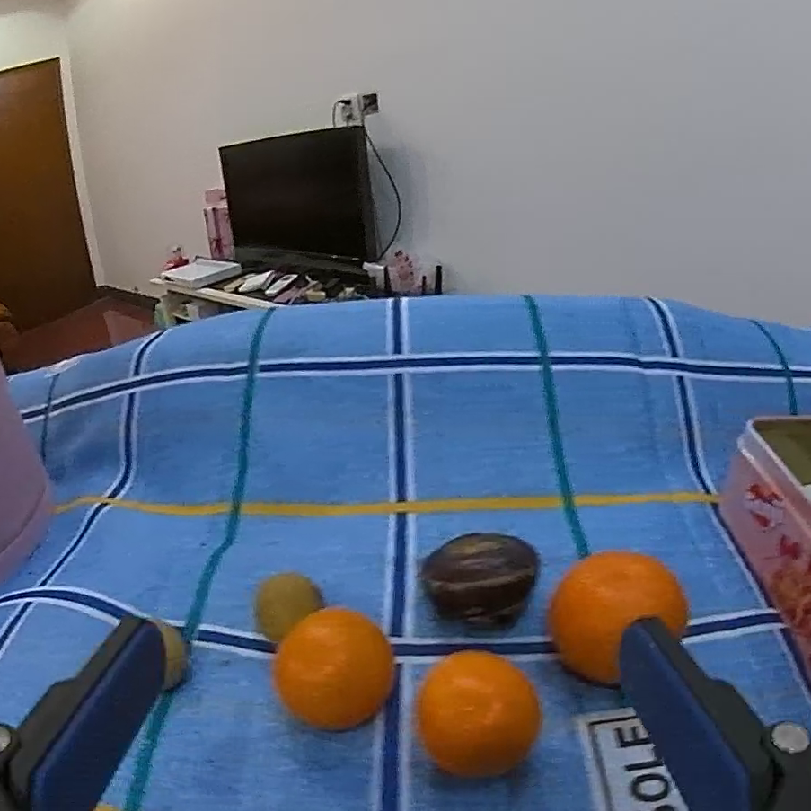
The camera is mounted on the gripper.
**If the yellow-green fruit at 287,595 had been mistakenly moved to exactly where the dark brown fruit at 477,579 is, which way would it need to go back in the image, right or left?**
Left

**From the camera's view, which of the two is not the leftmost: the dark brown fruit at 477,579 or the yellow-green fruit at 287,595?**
The dark brown fruit

